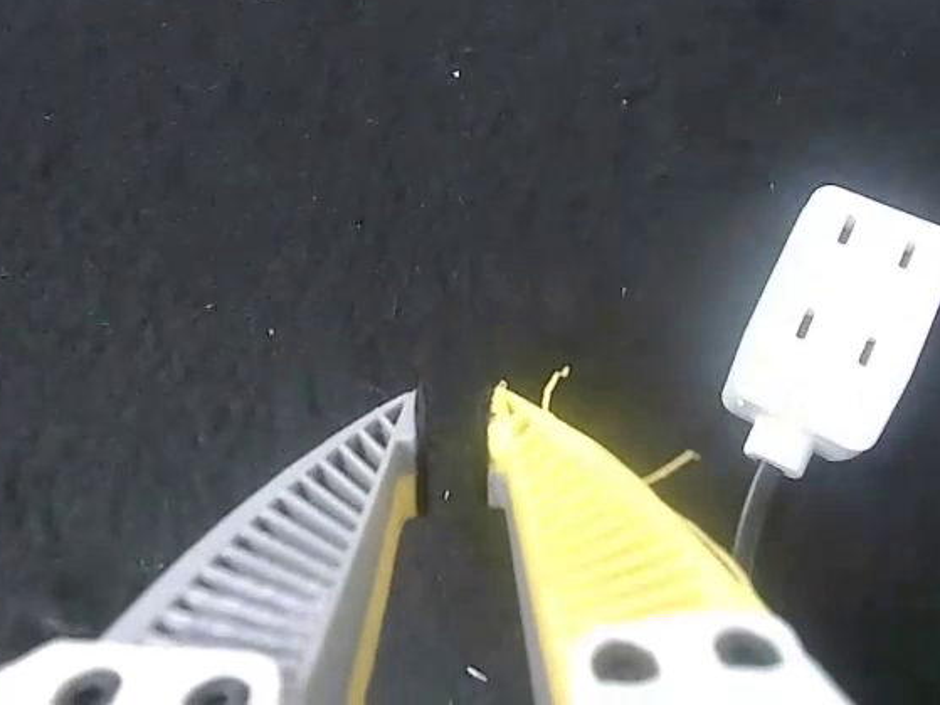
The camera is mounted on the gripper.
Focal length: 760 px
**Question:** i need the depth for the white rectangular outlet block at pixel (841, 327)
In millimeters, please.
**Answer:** 149 mm.

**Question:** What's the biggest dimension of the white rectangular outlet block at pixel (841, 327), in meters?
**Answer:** It measures roughly 0.057 m.

